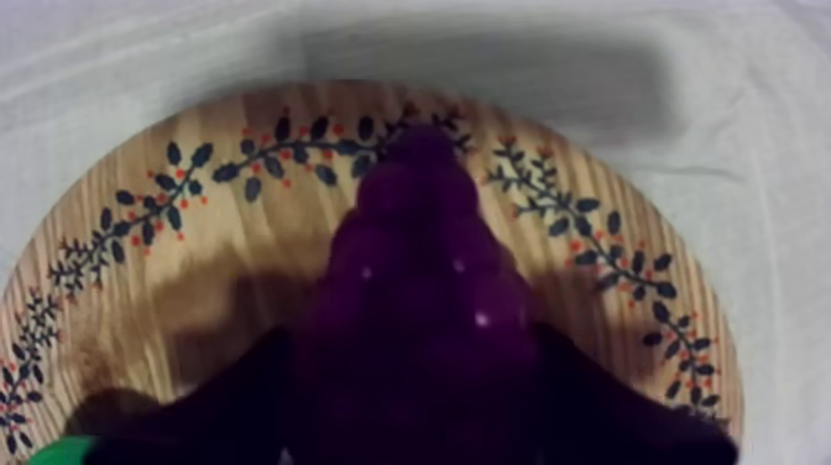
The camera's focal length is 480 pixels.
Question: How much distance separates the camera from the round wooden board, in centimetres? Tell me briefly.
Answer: Estimated at 13.4 cm.

